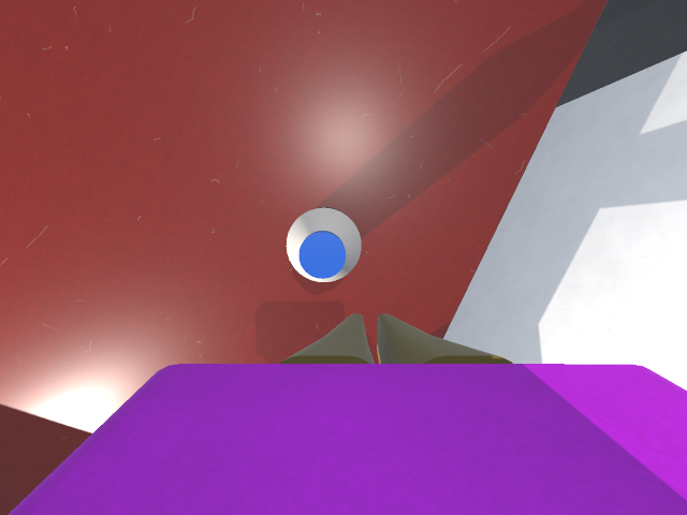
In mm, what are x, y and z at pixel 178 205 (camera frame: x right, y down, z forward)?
(-182, -57, 344)

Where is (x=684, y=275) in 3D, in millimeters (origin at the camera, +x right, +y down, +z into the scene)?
(500, 26, 457)

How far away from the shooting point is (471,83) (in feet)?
1.10

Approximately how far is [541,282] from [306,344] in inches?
24.08

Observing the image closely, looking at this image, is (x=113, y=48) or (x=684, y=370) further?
(x=684, y=370)

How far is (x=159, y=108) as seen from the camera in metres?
0.33

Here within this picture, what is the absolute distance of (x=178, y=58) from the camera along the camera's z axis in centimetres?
32.0

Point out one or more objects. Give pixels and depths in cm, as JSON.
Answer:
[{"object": "bottle", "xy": [323, 245], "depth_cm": 19.7}]

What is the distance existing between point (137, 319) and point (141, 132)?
0.21 m

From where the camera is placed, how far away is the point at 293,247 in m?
0.23

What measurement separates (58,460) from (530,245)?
0.98 meters

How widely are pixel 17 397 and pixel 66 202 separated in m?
0.25

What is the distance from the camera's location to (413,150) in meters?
0.34

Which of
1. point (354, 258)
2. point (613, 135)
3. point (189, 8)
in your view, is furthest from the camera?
point (613, 135)

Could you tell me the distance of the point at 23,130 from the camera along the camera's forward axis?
32.5 centimetres

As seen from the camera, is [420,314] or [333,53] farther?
[420,314]

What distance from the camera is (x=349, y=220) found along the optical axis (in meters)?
0.24

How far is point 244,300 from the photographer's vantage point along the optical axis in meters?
0.36
